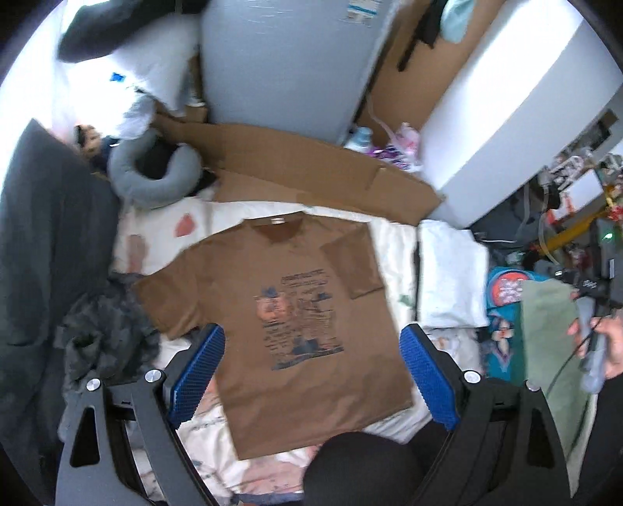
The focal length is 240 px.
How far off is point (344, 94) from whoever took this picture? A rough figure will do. About 51 cm from the camera.
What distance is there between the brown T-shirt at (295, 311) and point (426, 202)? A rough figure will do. ~52 cm
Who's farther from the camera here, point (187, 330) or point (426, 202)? It would be point (426, 202).
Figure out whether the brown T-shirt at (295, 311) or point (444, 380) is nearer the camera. Going with point (444, 380).
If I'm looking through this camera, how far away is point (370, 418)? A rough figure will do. 55 cm or so.
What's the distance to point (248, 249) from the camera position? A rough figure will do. About 67 cm from the camera.
